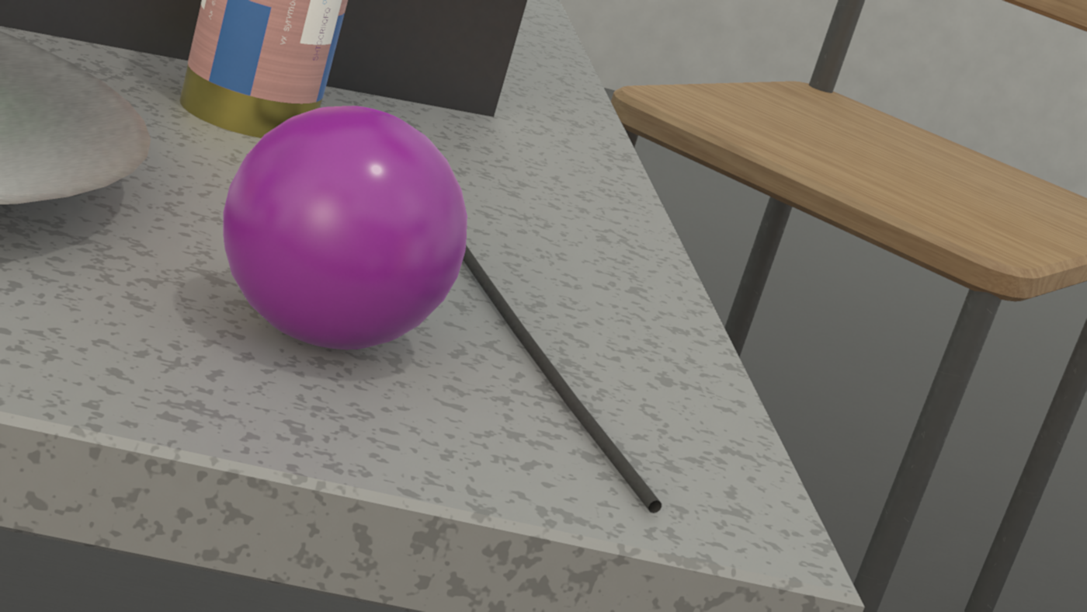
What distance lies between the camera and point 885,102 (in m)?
3.986

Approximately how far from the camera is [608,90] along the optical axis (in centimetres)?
387.2

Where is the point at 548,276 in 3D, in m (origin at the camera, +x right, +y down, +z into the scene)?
(0.002, -0.010, 0.616)

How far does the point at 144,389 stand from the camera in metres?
0.446

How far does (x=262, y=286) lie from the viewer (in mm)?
476

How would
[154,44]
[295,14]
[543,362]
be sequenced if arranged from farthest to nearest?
[154,44], [295,14], [543,362]

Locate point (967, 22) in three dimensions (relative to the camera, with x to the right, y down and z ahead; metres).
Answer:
(0.924, -0.619, 3.942)

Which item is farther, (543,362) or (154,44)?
(154,44)

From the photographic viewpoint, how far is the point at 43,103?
1.937 feet

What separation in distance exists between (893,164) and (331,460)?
4.446ft

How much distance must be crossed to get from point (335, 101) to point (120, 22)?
9.1 centimetres

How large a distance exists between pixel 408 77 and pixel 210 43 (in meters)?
0.132

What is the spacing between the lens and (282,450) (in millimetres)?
437

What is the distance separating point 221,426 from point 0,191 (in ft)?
0.393

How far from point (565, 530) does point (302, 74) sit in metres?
0.282

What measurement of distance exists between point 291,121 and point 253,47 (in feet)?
0.592

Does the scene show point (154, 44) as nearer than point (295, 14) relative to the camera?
No

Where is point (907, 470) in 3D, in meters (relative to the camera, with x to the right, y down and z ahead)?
(0.312, 0.141, 1.550)

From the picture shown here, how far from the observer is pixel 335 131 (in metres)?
0.474

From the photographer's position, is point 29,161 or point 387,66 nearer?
point 29,161

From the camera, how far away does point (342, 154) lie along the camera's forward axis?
1.538 feet

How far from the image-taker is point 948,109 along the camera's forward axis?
13.164ft

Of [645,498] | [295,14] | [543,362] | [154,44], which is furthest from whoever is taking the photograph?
[154,44]
